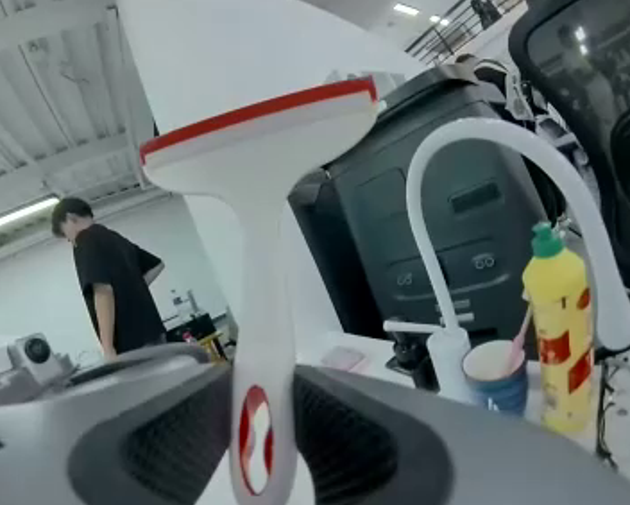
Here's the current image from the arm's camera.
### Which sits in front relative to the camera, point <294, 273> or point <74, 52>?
point <294, 273>

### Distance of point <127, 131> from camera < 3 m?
Yes.

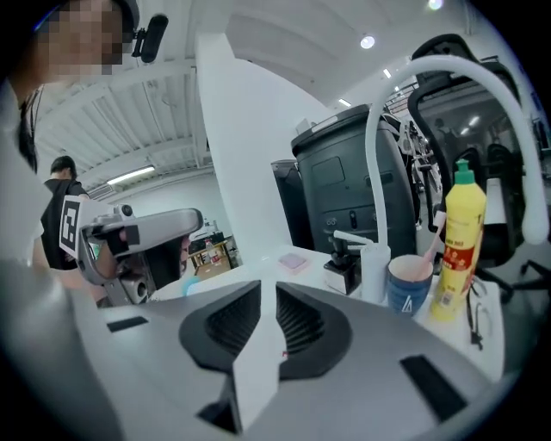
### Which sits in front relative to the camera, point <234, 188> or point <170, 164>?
point <234, 188>

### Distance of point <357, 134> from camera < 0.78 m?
Yes.

